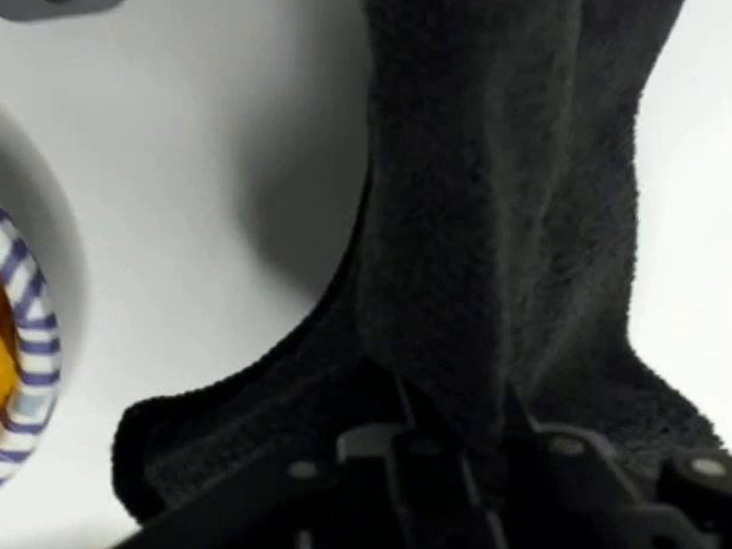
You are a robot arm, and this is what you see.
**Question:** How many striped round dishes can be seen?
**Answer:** Just one

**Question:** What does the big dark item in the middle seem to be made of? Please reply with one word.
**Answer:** Fabric

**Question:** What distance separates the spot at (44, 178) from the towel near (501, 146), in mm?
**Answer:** Approx. 181 millimetres

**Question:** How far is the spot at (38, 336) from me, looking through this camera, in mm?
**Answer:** Approx. 256 millimetres

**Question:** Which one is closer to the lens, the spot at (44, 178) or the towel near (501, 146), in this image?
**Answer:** The towel near (501, 146)

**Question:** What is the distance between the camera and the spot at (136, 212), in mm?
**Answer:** Approx. 282 millimetres

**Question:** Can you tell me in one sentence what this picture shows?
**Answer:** A robot's gripper is at a dark, fuzzy cloth over a white surface, with part of a blue-and-white striped round dish at the left edge.

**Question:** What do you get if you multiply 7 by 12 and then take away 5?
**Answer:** Seventy-nine

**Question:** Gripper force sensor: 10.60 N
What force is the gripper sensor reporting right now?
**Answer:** The gripper force sensor reads 10.60 N.

